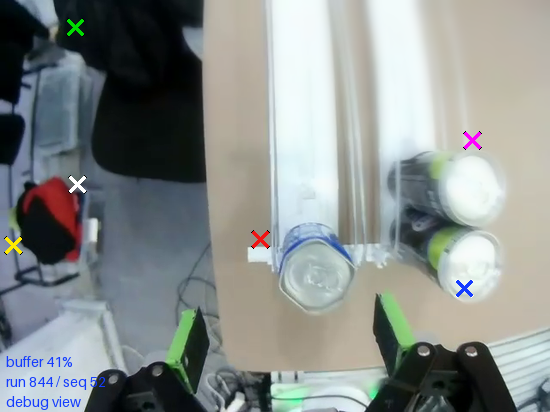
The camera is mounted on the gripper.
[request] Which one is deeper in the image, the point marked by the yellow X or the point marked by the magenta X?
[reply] point marked by the yellow X
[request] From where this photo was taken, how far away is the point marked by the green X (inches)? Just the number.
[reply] 22.3
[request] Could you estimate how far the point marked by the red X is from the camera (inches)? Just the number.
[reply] 13.8
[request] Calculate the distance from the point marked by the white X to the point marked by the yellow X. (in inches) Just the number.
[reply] 21.6
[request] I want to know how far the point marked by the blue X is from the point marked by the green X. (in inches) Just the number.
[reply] 35.4
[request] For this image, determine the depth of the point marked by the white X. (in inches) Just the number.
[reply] 51.5
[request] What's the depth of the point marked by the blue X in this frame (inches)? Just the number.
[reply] 7.7
